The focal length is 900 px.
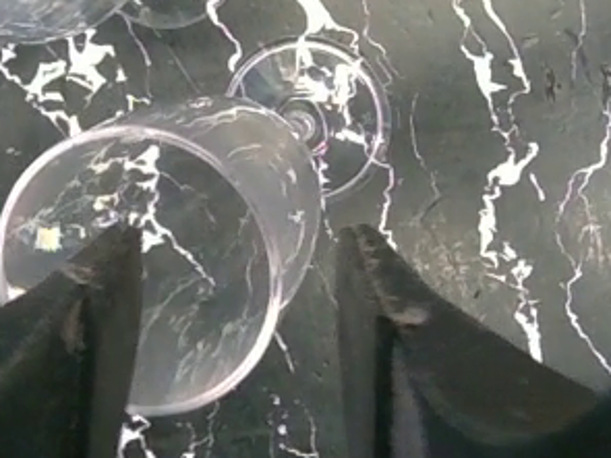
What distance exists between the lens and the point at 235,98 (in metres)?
0.361

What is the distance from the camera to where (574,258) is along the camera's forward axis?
0.358 meters

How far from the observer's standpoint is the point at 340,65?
0.353 meters

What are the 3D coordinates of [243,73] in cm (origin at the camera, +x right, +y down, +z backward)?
(-2.5, -6.3, -35.9)

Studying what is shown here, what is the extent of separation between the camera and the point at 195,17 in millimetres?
355

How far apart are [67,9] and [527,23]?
0.192 m

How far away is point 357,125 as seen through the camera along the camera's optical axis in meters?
0.358

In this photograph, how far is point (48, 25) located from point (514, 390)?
17.0cm

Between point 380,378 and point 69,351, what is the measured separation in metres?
0.033

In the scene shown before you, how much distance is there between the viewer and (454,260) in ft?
1.200

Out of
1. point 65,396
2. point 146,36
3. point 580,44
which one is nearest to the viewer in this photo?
point 65,396

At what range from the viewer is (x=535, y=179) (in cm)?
35.3

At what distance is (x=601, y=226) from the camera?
35.4 cm

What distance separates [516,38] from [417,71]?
0.040 m

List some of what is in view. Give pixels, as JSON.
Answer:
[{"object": "wine glass", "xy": [199, 202]}]

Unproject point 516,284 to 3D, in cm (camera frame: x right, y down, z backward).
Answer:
(8.4, 2.1, -36.5)

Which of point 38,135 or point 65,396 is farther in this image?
point 38,135
